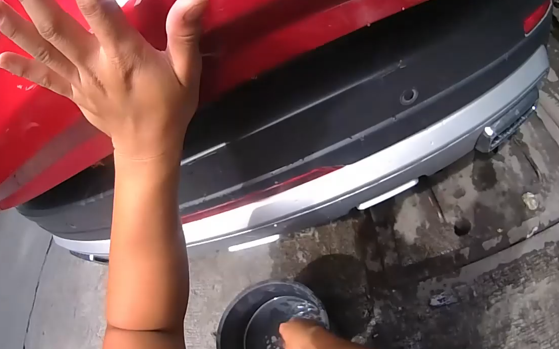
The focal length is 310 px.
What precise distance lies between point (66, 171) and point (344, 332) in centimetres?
74.6

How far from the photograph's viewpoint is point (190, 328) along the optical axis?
953 mm

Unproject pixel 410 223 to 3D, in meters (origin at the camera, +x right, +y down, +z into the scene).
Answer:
(0.392, 0.146, 0.867)

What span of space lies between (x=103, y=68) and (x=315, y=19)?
0.530ft

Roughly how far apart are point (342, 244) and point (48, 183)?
793 mm

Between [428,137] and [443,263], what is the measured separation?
0.511m

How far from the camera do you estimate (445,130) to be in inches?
16.12

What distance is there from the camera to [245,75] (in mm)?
247

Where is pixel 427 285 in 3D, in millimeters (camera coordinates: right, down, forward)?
(399, 299, 731)

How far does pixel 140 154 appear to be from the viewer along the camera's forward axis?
0.733ft

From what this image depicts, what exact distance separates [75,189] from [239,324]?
50.2cm

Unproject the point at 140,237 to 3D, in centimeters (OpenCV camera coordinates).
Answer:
(-12.4, 5.7, 25.5)

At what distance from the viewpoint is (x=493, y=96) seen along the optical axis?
0.392 metres

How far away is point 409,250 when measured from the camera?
2.693 ft

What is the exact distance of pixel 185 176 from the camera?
1.284 ft

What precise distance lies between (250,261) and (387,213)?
47.2 centimetres

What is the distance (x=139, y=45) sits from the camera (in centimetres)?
16.7

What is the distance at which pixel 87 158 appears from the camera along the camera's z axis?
299 mm
